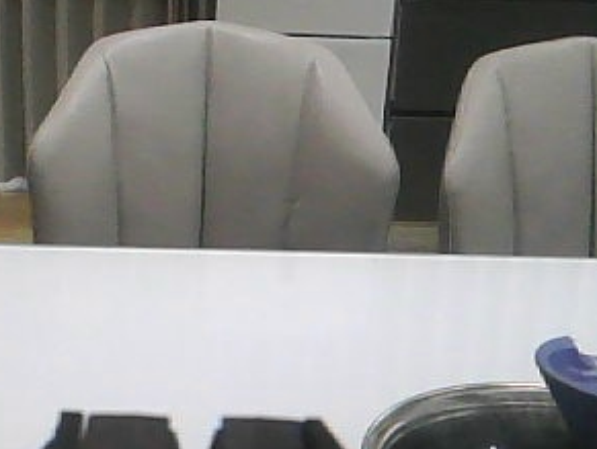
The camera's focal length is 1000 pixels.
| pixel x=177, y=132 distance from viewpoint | 137cm |
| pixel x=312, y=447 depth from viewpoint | 11cm |
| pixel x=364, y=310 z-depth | 80cm |
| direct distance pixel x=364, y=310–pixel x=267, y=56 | 66cm |
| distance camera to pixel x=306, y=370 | 68cm |
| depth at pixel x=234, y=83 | 138cm |
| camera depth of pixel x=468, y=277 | 90cm |
